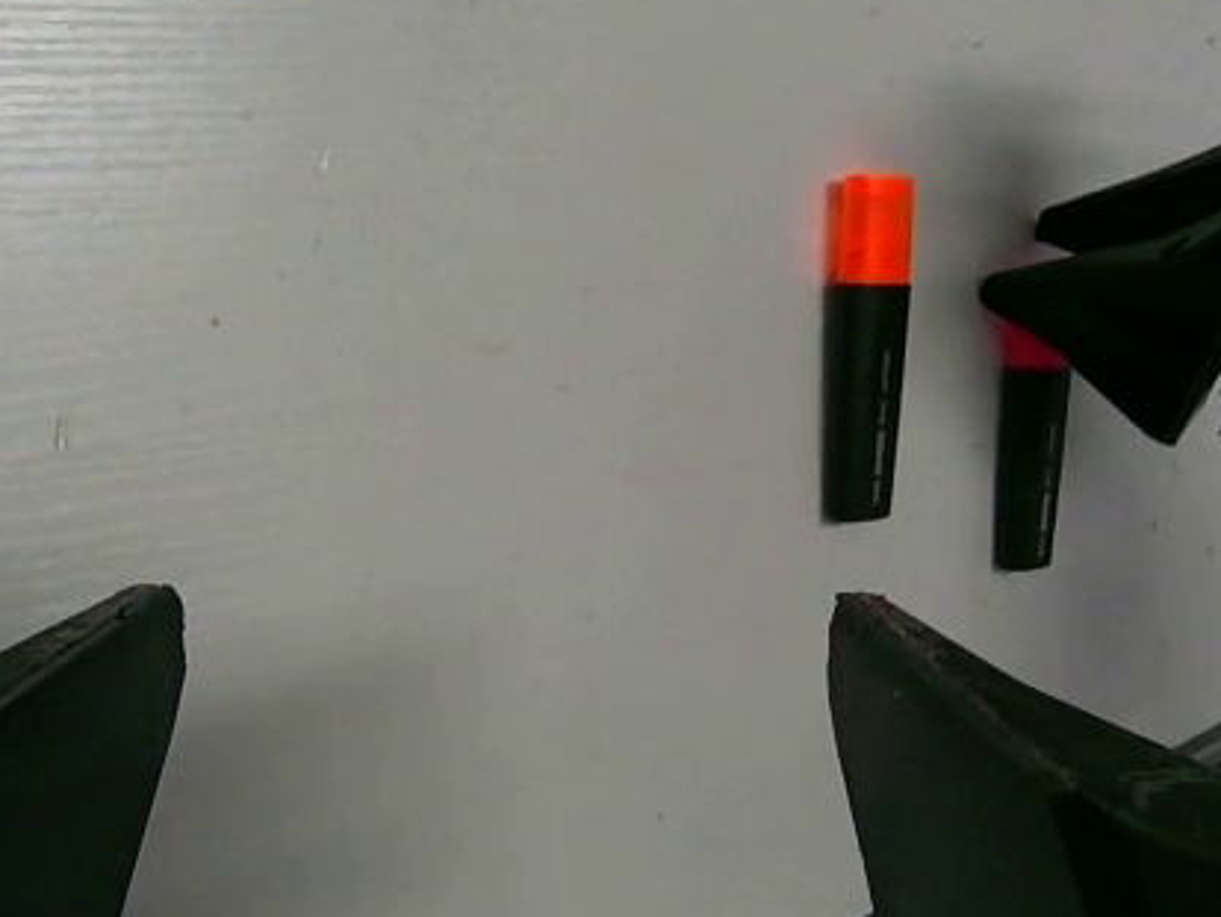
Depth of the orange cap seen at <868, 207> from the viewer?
13in
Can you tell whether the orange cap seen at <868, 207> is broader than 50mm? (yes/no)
no
